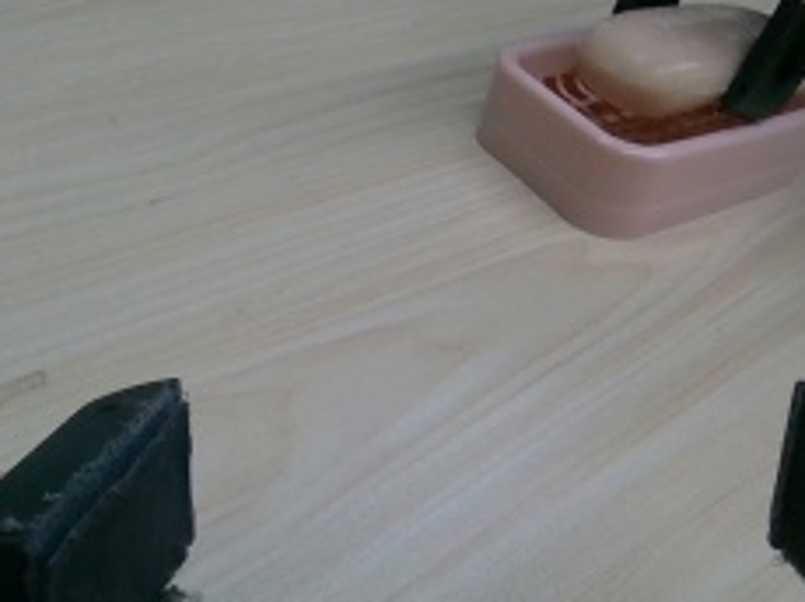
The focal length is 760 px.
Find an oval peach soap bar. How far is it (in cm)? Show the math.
Pixel: (659, 54)
Edges: (578, 66), (743, 55)
Apparent size = √((743 − 578)² + (66 − 55)²) = 165 px
Physical size ≈ 5.6 cm
Distance = focal length × physical size / apparent size = 760 × 5.6 / 165 = 25.8 cm
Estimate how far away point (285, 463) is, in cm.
18.9
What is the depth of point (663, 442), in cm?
21.1
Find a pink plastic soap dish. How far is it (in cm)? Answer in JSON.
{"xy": [624, 190], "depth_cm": 25.9}
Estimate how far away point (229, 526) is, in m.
0.17
